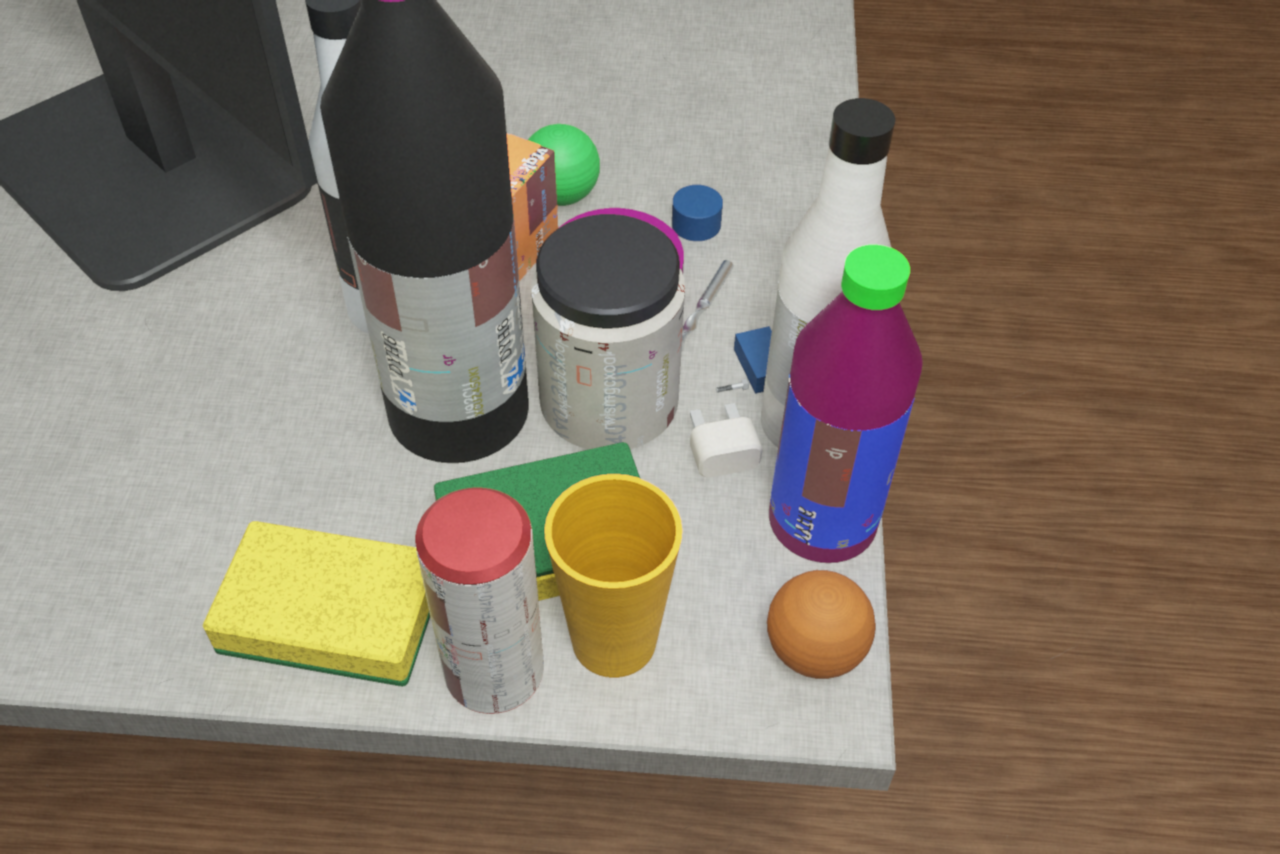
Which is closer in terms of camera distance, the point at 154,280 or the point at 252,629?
the point at 252,629

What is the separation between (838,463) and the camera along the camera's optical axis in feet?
2.177

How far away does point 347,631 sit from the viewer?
0.671 m

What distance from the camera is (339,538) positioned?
2.320 feet

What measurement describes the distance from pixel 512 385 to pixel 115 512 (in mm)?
242

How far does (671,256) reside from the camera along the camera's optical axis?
2.347ft

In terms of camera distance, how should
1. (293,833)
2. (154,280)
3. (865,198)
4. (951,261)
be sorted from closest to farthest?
(865,198) < (154,280) < (293,833) < (951,261)

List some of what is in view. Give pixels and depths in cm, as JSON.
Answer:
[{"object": "charger", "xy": [724, 444], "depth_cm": 75.7}, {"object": "ball", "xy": [570, 160], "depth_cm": 88.1}]

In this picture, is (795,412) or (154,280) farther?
(154,280)

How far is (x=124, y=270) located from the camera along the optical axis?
0.862 meters

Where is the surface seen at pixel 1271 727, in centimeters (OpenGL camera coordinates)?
(66.8, -31.8, -136.6)

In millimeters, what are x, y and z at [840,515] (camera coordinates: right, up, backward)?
(108, -48, -699)

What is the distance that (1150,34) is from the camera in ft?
7.077

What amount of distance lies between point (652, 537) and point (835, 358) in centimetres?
13.0

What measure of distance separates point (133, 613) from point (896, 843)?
2.761ft

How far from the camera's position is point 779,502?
723 millimetres

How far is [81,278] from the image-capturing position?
87.1 centimetres

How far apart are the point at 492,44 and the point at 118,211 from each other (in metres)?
0.326
